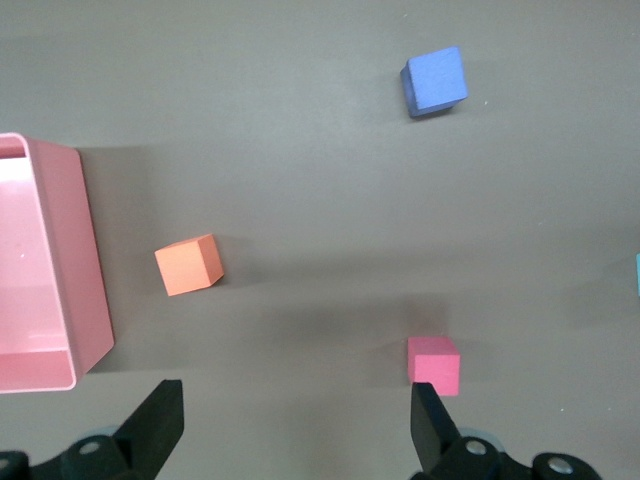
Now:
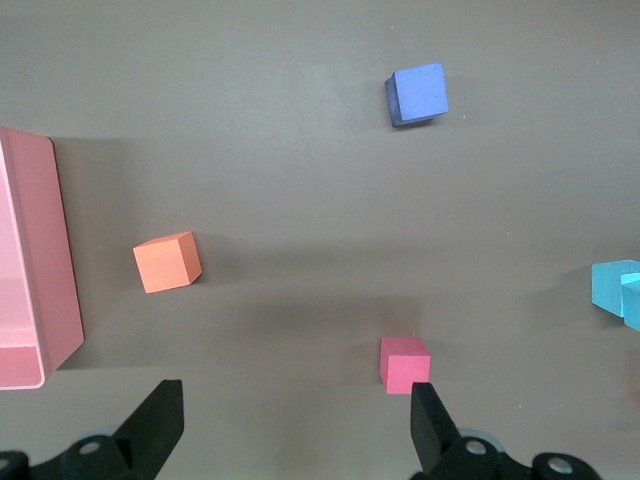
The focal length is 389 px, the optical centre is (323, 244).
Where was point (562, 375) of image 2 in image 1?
[609, 375]
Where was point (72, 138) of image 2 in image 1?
[97, 148]
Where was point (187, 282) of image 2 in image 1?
[208, 284]
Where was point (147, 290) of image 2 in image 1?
[169, 293]
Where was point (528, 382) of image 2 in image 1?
[570, 383]
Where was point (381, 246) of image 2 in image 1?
[404, 242]
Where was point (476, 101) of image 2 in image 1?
[498, 85]
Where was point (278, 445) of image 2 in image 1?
[306, 449]
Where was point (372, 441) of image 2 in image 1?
[403, 445]
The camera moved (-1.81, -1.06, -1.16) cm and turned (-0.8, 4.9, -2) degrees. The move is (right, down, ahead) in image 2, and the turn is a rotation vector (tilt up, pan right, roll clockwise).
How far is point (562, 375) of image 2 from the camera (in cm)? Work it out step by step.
Match in image 1: (609, 375)
Lens distortion: small
Corrected for the turn = (609, 375) rotated by (0.8, -4.9, 2) degrees = (555, 371)
Shift in x = 555 - 562 = -7 px, too small to triangulate
Estimated depth ≈ 61.1 cm
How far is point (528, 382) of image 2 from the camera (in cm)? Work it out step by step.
Match in image 1: (570, 383)
Lens distortion: small
Corrected for the turn = (570, 383) rotated by (0.8, -4.9, 2) degrees = (520, 378)
Shift in x = 520 - 528 = -8 px, too small to triangulate
Estimated depth ≈ 61.2 cm
